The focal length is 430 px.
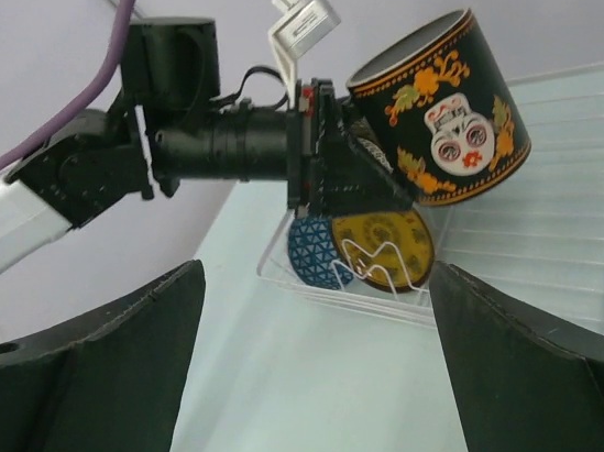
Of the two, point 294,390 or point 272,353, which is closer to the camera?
point 294,390

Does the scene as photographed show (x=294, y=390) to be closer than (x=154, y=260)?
Yes

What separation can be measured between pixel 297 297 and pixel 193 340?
541mm

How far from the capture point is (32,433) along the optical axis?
0.214 ft

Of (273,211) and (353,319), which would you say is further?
(273,211)

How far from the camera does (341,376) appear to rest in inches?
21.36

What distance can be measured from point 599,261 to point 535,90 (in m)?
0.305

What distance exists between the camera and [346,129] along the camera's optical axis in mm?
312

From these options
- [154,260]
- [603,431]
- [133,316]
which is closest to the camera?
[603,431]

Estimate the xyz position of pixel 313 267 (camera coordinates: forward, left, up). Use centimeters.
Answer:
(56.5, -1.4, -5.4)

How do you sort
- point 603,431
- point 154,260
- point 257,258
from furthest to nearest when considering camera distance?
point 154,260, point 257,258, point 603,431

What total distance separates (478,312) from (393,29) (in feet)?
2.085

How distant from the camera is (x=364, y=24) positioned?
661 mm

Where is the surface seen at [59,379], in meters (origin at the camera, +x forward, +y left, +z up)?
(0.071, 0.039, -0.025)

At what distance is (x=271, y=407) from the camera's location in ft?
1.902

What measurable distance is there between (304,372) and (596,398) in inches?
21.73

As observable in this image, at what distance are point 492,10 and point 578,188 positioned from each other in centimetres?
26.2

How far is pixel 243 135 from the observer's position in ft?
1.014

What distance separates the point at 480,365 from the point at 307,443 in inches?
18.54

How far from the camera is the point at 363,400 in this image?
504 millimetres

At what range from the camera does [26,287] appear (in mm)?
735

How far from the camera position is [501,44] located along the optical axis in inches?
23.38

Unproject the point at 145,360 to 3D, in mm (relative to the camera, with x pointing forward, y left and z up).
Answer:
(103, 37, -32)
